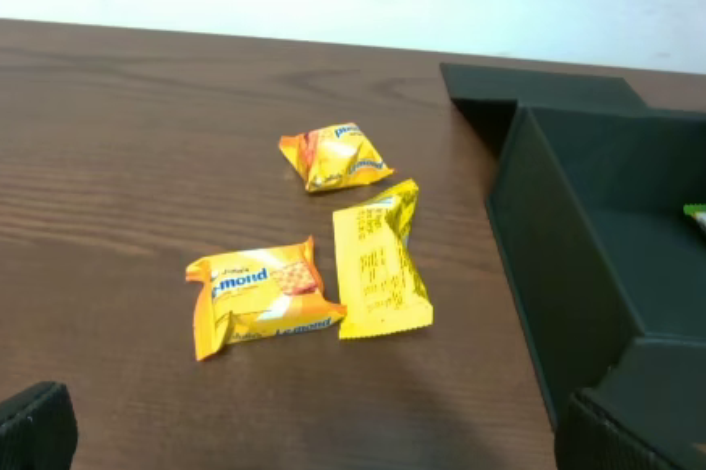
- To make the yellow candy packet at <385, 299> bump the Apollo packet at <260, 299> by a sideways shove, should the shove go leftward or rightward, as the camera sees it?
- leftward
- In the camera image, is it false that the Apollo packet at <260, 299> isn't on the yellow candy packet at <385, 299>'s right?
- no
